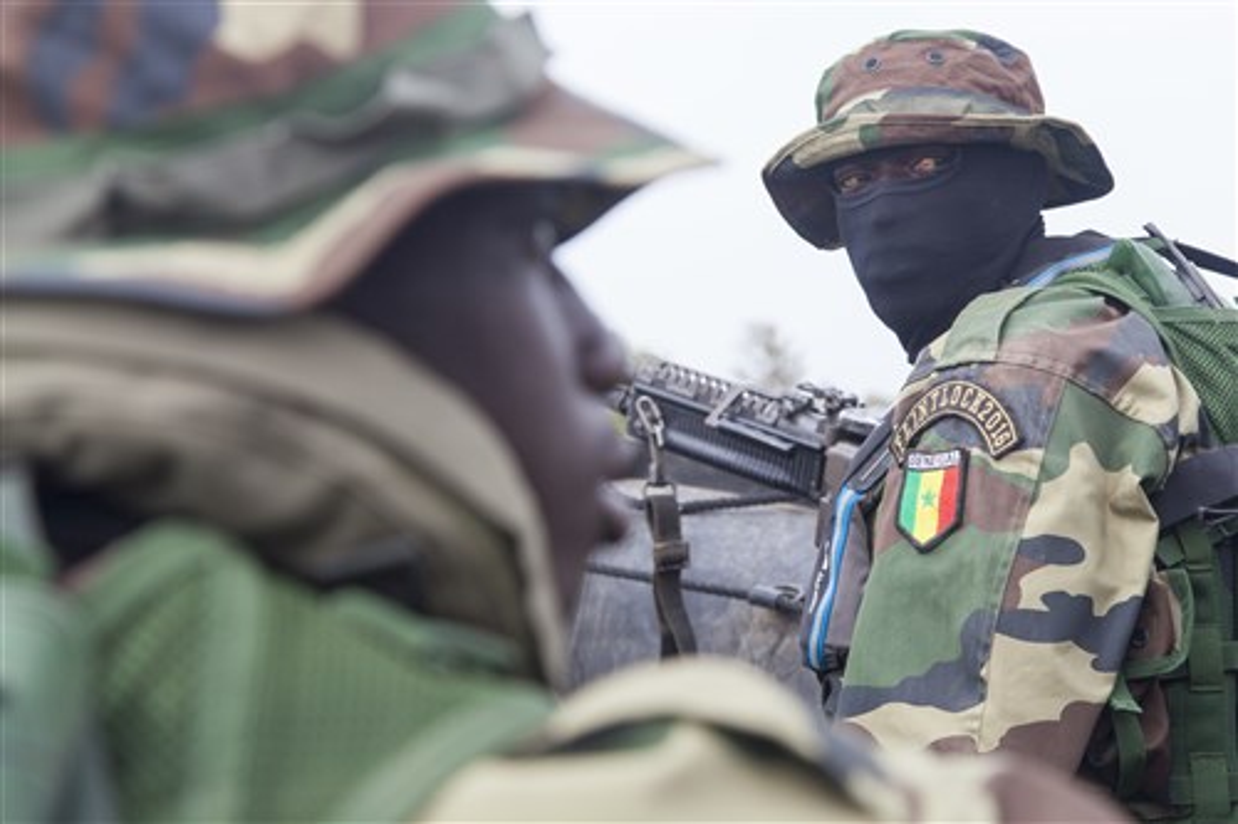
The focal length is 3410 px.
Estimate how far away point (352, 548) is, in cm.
153.7
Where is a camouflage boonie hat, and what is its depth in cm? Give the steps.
Pixel: (927, 115)
Edge pixels: (766, 164), (1075, 124)
Size in the image = sqrt((1075 - 766)^2 + (164 - 124)^2) = 312 px
Actual size: about 29.1 cm
Distance from the camera = focal length * actual size / size in the image = 3410 * 29.1 / 312 = 318.0 cm
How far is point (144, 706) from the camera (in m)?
1.504
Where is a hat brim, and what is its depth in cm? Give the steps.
Pixel: (919, 129)
Edge pixels: (763, 174), (1093, 144)
Size in the image = sqrt((1093 - 763)^2 + (174 - 144)^2) = 331 px
Actual size: about 31.3 cm
Distance from the camera = focal length * actual size / size in the image = 3410 * 31.3 / 331 = 322.5 cm
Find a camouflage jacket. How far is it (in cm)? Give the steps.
Pixel: (1013, 523)
Edge pixels: (929, 746), (1117, 246)
Size in the image = sqrt((1117 - 929)^2 + (746 - 246)^2) = 534 px
Actual size: about 42.9 cm
Distance from the camera = focal length * actual size / size in the image = 3410 * 42.9 / 534 = 273.9 cm
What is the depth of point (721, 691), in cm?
151.6
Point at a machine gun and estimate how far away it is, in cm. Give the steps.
Pixel: (748, 426)
Edge pixels: (612, 394), (855, 449)
Size in the image = sqrt((855 - 612)^2 + (449 - 394)^2) = 249 px
Actual size: about 25.6 cm
Distance from the camera = focal length * actual size / size in the image = 3410 * 25.6 / 249 = 350.6 cm
